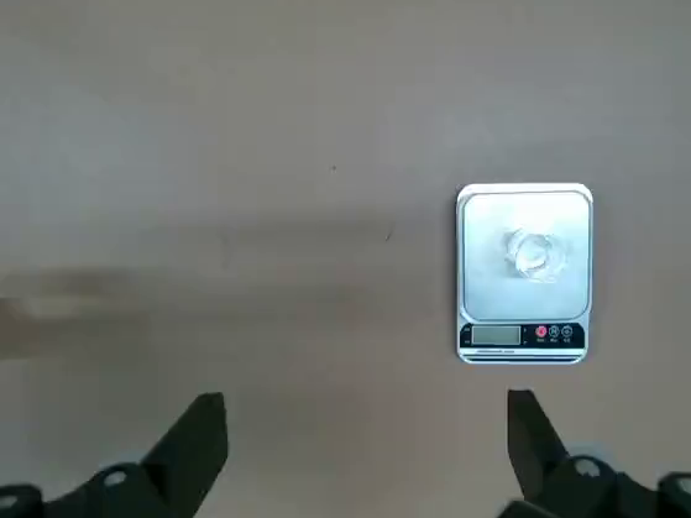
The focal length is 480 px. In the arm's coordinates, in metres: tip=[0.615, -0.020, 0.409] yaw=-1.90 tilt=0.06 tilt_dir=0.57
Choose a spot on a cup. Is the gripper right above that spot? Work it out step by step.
Cup: pixel (537, 251)
Where the gripper would land: (407, 246)
Offset right in the picture ≈ 0.139 m
Offset up in the picture ≈ -0.001 m
Picture right, in the arm's axes = (cos(yaw), sin(yaw)) = (cos(-1.90), sin(-1.90)) = (-0.323, -0.946)
Picture up, in the arm's axes = (-sin(yaw), cos(yaw)) = (0.946, -0.323)
Move = offset right × picture right + offset up × picture up = 0.139 × (-0.323, -0.946) + (-0.001) × (0.946, -0.323) = (-0.046, -0.131) m
New position = tip + move = (0.615, -0.020) + (-0.046, -0.131) = (0.569, -0.151) m
Distance to move = √((-0.046)² + (-0.131)²) = 0.139 m
Lined up (within 0.02 m)? 0.139 ≥ 0.02, so no
